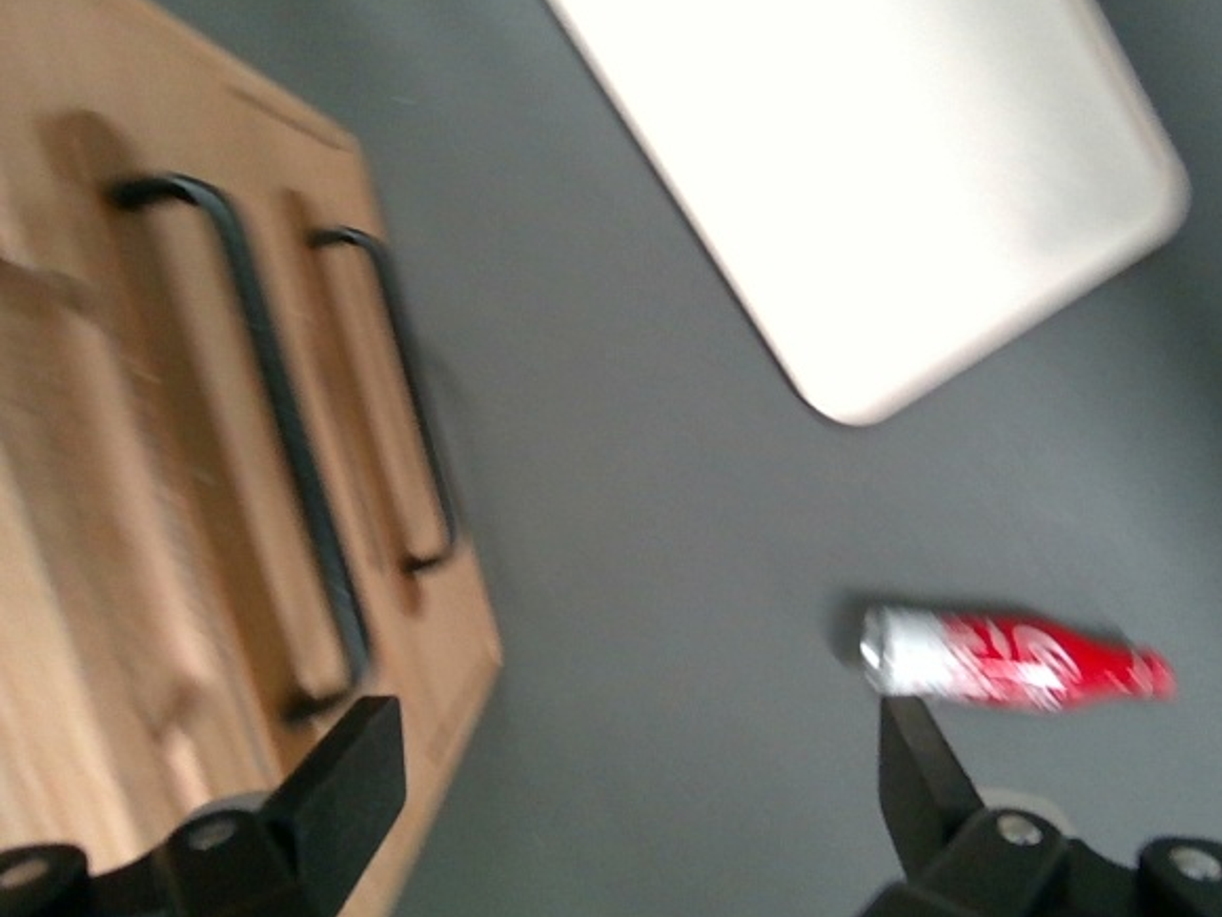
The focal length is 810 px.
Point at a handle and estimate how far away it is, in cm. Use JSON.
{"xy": [133, 194], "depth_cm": 23.8}
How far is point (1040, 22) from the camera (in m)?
0.495
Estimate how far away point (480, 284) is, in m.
0.508
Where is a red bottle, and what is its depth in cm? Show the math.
Pixel: (1002, 661)
Edge pixels: (862, 650), (1173, 674)
Apparent size = sqrt((1173 - 862)^2 + (674 - 650)^2) = 312 px
Real size: about 20.7 cm
Distance = focal length * real size / apparent size = 810 * 20.7 / 312 = 53.7 cm
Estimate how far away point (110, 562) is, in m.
0.209
